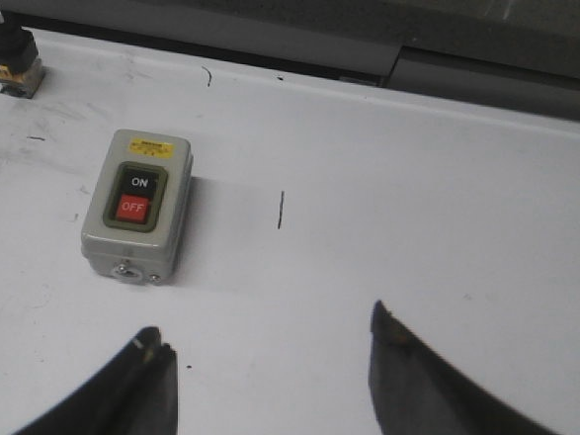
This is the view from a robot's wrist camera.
fingertip-to-switch box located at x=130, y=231 lateral offset: 8.6cm to the left
TCP advance needed to reach the switch box: 18.8cm
